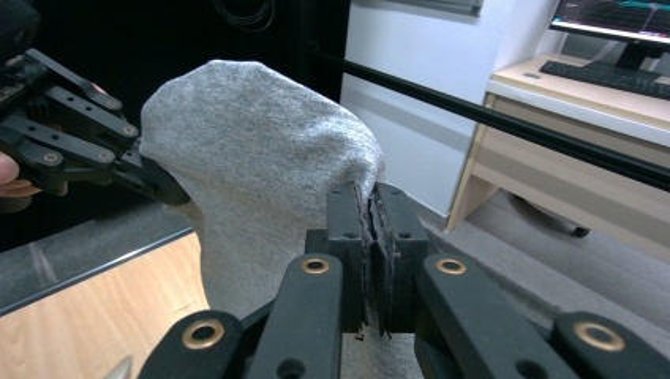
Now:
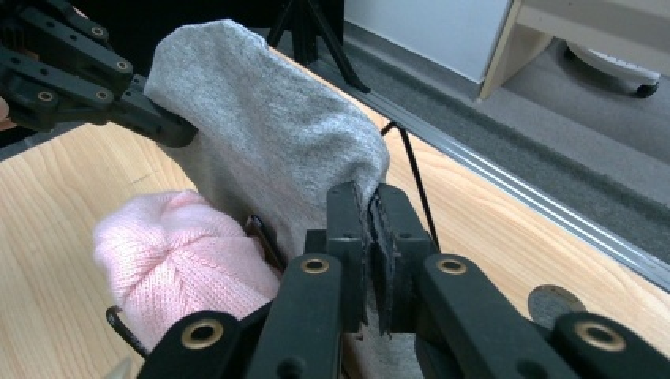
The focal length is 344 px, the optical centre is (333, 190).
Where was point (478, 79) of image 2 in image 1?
[444, 214]
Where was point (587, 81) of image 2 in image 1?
[534, 219]
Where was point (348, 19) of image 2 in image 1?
hidden
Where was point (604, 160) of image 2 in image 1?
[554, 291]
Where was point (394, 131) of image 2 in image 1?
hidden
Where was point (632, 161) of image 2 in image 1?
[578, 294]
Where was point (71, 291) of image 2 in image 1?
out of view
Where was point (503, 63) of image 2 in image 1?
[464, 203]
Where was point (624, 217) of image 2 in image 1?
hidden
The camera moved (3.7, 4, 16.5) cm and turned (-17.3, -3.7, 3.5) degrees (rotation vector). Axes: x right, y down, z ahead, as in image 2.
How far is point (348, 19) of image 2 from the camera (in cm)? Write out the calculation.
Same point in image 1: hidden, so can't triangulate
Depth by eye: about 166.4 cm
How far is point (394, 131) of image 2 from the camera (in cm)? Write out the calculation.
Same point in image 1: hidden, so can't triangulate
Depth by eye: about 43.6 cm
